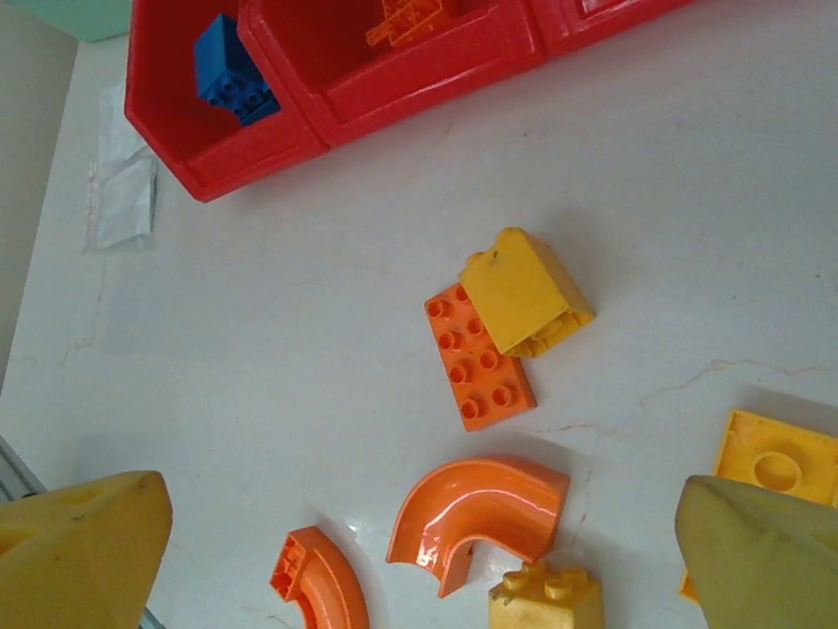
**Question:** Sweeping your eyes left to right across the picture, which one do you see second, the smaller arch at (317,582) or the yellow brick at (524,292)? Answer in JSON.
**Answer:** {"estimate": "the yellow brick"}

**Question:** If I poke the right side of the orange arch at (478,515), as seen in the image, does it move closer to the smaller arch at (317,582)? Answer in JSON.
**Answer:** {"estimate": "yes"}

